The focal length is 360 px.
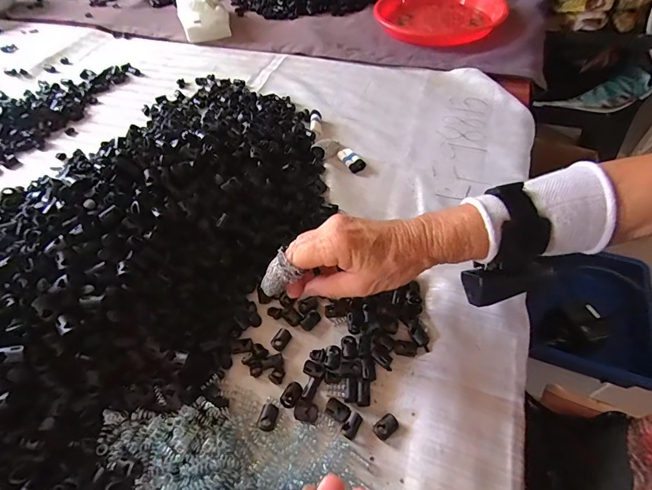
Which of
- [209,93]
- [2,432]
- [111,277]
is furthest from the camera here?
[209,93]

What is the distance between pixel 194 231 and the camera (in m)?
0.356

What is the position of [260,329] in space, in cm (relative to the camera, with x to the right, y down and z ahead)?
(-6.4, 8.2, 35.5)

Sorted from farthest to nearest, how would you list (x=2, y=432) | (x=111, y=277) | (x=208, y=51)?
(x=208, y=51) → (x=111, y=277) → (x=2, y=432)

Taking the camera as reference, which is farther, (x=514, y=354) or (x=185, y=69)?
(x=185, y=69)

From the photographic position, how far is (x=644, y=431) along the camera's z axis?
0.843 feet

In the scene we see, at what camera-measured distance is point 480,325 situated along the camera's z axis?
0.340 meters

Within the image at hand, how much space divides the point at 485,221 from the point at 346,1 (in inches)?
26.98

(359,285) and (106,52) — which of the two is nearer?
(359,285)

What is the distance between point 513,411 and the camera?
0.297m

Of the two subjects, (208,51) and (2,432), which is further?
(208,51)

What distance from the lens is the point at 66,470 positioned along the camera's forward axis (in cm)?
24.5

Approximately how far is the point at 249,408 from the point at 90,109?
0.584 m

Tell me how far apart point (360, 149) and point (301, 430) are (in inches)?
14.20

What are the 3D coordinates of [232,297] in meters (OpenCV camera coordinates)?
(-0.094, 0.053, 0.366)

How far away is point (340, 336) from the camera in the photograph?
348 mm

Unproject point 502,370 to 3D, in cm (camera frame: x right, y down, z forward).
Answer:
(15.3, 10.9, 31.6)

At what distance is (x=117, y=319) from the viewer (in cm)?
30.1

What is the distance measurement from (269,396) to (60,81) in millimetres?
715

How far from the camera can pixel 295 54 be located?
26.59 inches

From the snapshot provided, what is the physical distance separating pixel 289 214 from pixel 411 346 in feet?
0.624

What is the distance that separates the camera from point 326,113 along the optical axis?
0.564m

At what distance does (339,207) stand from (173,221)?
0.187 metres
